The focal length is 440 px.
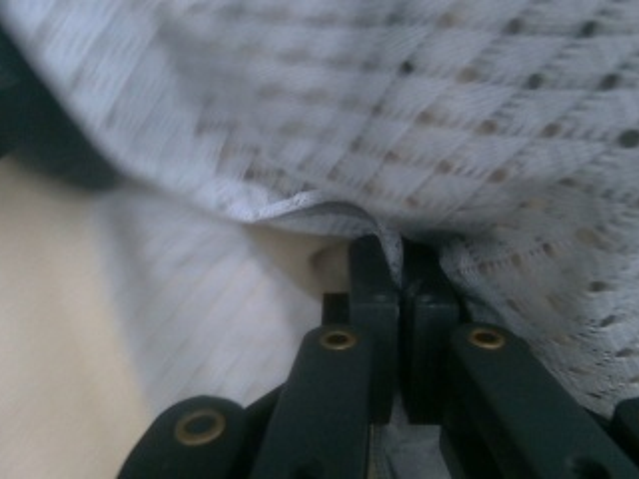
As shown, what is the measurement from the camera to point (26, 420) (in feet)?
0.354

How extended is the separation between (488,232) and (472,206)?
0.012 metres

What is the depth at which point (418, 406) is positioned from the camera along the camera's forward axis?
79 mm

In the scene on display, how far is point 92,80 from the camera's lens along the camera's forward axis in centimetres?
9.5

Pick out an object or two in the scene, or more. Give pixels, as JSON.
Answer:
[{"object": "mesh", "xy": [522, 150]}]

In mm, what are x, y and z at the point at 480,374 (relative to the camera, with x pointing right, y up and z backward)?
(22, -19, -59)

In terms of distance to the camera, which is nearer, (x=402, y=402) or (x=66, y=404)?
(x=402, y=402)

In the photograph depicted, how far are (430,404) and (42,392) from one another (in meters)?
0.094

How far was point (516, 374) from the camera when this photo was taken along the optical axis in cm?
5.9

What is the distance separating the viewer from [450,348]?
6.7 cm

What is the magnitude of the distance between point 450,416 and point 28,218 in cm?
11.8

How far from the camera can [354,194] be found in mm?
88

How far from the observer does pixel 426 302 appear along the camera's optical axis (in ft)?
0.245

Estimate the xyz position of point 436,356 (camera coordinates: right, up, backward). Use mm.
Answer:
(21, -21, -76)

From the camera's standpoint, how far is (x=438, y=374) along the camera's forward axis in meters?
0.076

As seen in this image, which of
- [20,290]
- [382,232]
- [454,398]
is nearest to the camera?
[454,398]

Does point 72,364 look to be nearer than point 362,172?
No

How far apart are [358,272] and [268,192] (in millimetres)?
33
